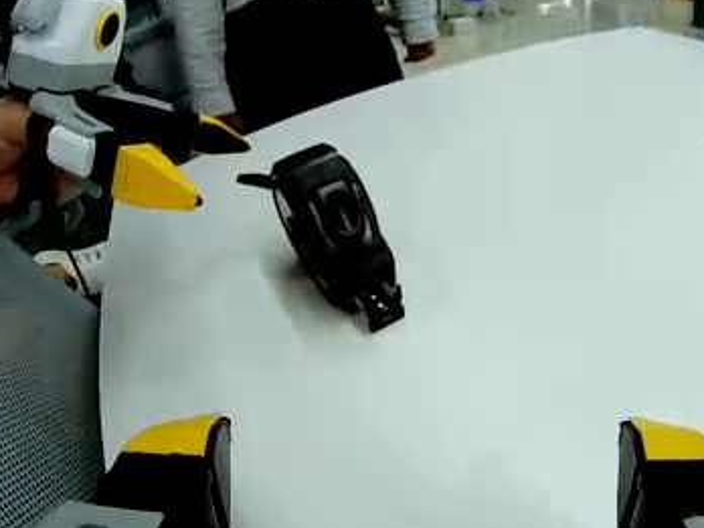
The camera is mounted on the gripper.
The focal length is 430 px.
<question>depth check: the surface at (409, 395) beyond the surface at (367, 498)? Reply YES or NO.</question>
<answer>YES.</answer>
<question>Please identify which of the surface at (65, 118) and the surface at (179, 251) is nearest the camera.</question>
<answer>The surface at (65, 118).</answer>
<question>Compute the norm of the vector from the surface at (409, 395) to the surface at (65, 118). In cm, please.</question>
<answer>Around 22.0 cm.</answer>
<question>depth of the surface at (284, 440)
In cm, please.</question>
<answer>Around 20.4 cm.</answer>
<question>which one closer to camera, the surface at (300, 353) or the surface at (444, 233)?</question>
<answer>The surface at (300, 353).</answer>
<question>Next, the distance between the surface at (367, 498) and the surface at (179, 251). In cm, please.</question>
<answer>Around 29.7 cm.</answer>
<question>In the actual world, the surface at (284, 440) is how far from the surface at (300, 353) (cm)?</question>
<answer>Around 6.0 cm.</answer>
